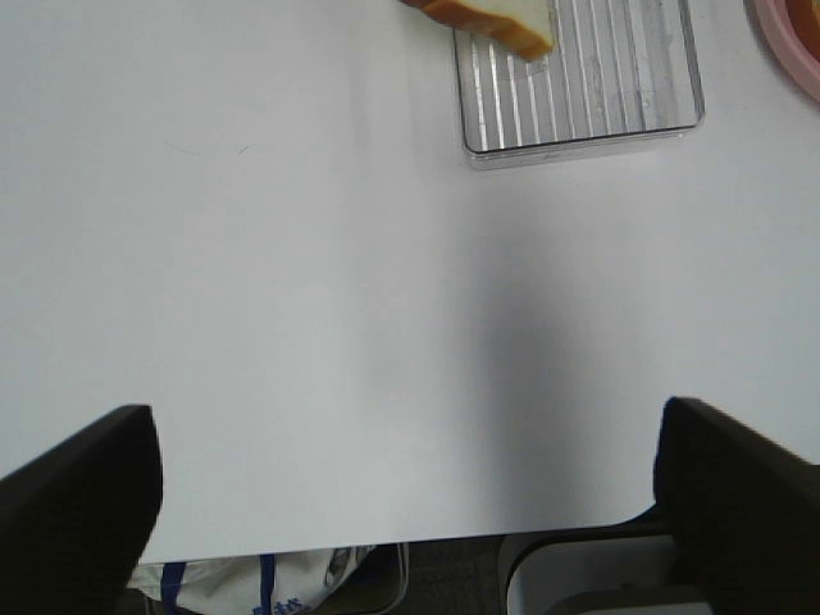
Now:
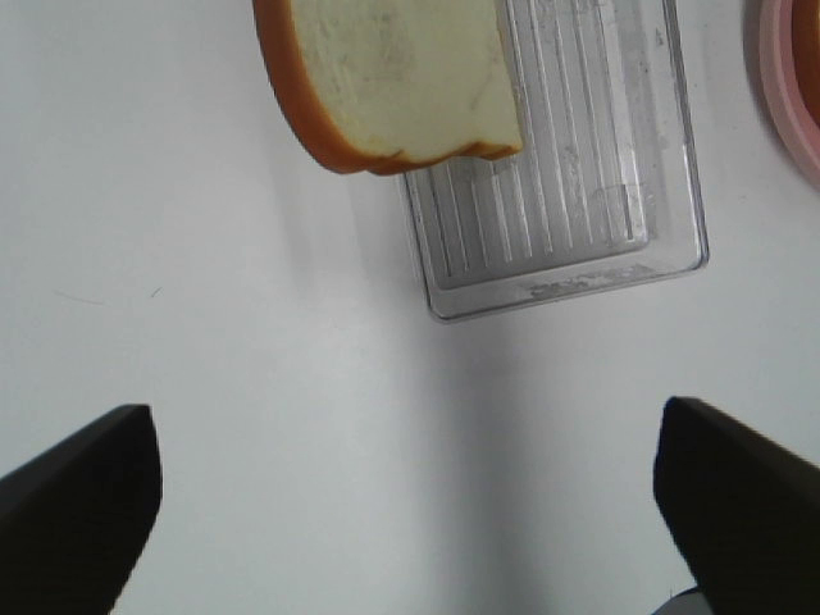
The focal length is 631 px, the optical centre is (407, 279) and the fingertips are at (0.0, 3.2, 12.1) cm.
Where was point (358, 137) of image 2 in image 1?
out of view
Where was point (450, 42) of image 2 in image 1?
out of view
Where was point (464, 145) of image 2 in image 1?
[504, 17]
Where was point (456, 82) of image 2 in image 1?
out of view
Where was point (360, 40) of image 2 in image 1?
out of view
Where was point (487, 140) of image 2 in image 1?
[523, 22]
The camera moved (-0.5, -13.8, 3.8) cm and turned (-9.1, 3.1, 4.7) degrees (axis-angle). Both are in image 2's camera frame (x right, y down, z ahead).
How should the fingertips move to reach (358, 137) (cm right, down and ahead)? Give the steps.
Same point in image 1: out of view, so can't triangulate
Depth by eye: about 23.6 cm
Right of the camera = (x - centre x) * depth / focal length = (358 - 407) * 23.6 / 631 = -1.8 cm
Down from the camera = (y - centre y) * depth / focal length = (137 - 279) * 23.6 / 631 = -5.3 cm
Offset = (right, down, depth) - fingertips = (-1.8, -5.3, 23.6) - (0.0, 3.2, 12.1) = (-1.8, -8.5, 11.5) cm
Would closing now pinch that exact spot? no
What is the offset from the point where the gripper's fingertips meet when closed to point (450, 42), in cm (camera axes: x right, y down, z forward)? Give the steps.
Same point in image 1: out of view, so can't triangulate
Depth by eye: about 27.5 cm
Right of the camera = (x - centre x) * depth / focal length = (450 - 407) * 27.5 / 631 = 1.9 cm
Down from the camera = (y - centre y) * depth / focal length = (42 - 279) * 27.5 / 631 = -10.3 cm
Offset = (right, down, depth) - fingertips = (1.9, -10.3, 27.5) - (0.0, 3.2, 12.1) = (1.9, -13.5, 15.4) cm
Would closing now pinch that exact spot? no
